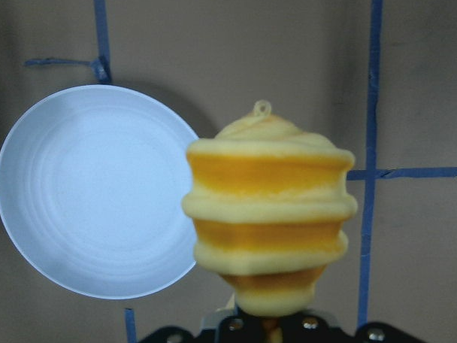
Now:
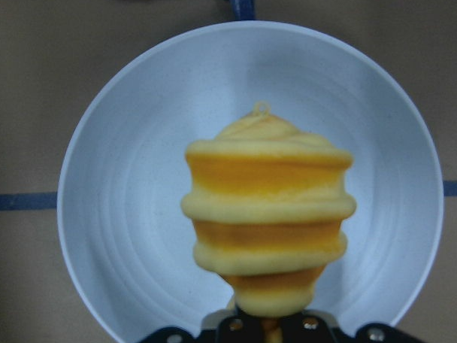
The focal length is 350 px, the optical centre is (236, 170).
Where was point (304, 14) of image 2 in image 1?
[140, 75]
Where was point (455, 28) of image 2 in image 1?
[232, 82]
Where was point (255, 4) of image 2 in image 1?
[111, 69]
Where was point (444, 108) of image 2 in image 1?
hidden
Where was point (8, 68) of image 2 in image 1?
out of view
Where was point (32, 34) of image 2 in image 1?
out of view
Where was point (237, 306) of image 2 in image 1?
on the gripper
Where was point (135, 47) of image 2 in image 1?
[43, 94]
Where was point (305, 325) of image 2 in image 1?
on the gripper
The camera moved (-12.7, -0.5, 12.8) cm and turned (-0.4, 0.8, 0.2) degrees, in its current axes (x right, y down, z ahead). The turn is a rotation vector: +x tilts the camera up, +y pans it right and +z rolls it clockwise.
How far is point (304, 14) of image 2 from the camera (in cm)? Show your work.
Match in image 1: (140, 75)
Lens distortion: small
Corrected for the turn = (140, 75) rotated by (0.4, -0.8, -0.2) degrees = (134, 72)
Disparity in x = 134 - 304 = -170 px
Pixels from centre = 134 - 236 = -102 px
Depth = (focal length * move right - pixels from centre * move ahead) / disparity = (350 * (-12.7) - (-102) * 12.8) / (-170) = (-4445 - (-1305.6)) / (-170) = -3139.4 / (-170) = 18.5 cm
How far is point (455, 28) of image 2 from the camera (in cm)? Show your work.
Match in image 1: (232, 82)
Lens distortion: small
Corrected for the turn = (232, 82) rotated by (0.4, -0.8, -0.2) degrees = (227, 79)
Disparity in x = 227 - 455 = -228 px
Pixels from centre = 227 - 236 = -9 px
Depth = (focal length * move right - pixels from centre * move ahead) / disparity = (350 * (-12.7) - (-9) * 12.8) / (-228) = (-4445 - (-115.2)) / (-228) = -4329.8 / (-228) = 19.0 cm
